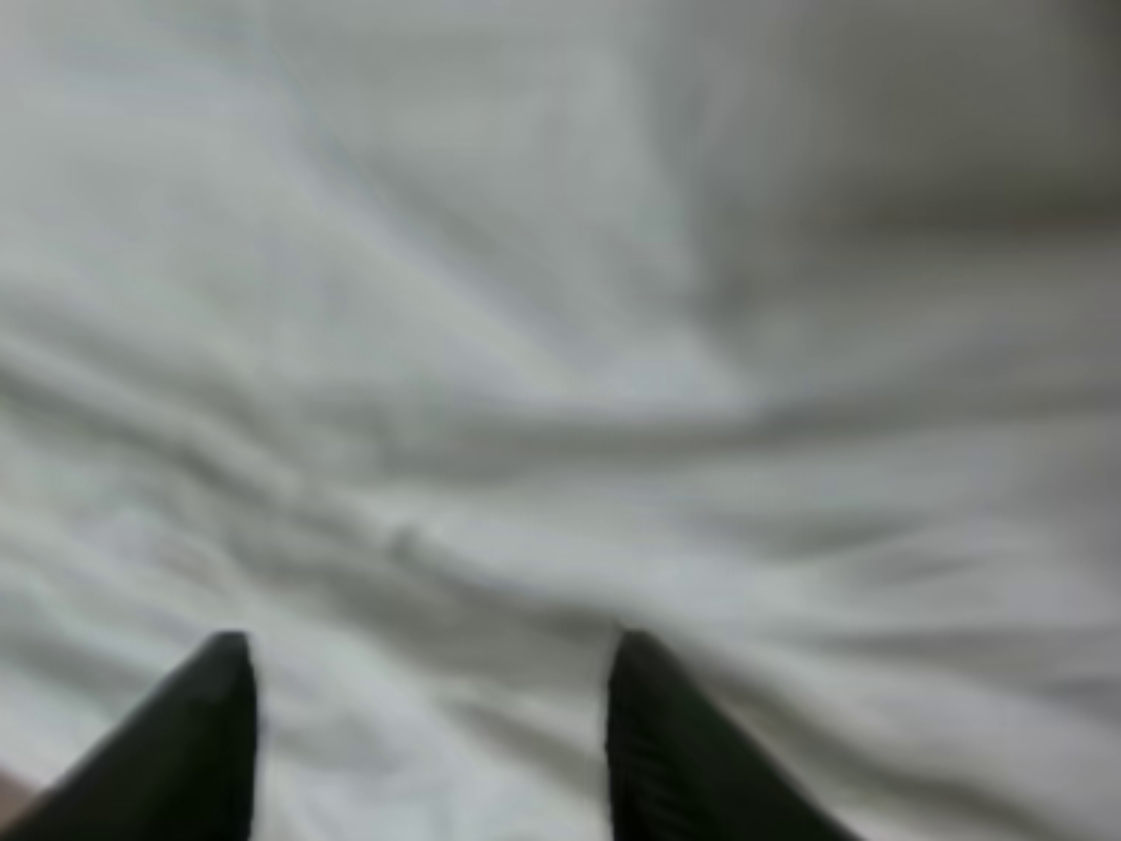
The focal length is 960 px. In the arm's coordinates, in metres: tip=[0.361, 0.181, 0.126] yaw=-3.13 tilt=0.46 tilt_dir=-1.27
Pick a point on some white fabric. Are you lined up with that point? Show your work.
White fabric: pixel (550, 231)
Where the gripper would land: (518, 508)
Offset right in the picture ~ 0.007 m
Offset up in the picture ~ 0.067 m
Picture right, in the arm's axes = (cos(yaw), sin(yaw)) = (cos(-3.13), sin(-3.13)) = (-1.000, -0.012)
Picture up, in the arm's axes = (-sin(yaw), cos(yaw)) = (0.012, -1.000)
Move = offset right * picture right + offset up * picture up = 0.007 * (-1.000, -0.012) + 0.067 * (0.012, -1.000) = (-0.006, -0.067) m
Goal = tip + move = (0.361, 0.181) + (-0.006, -0.067) = (0.355, 0.114) m
Length of the move = sqrt((-0.006)**2 + (-0.067)**2) = 0.067 m
Lined up (within 0.02 m)? 0.067 >= 0.02, so no
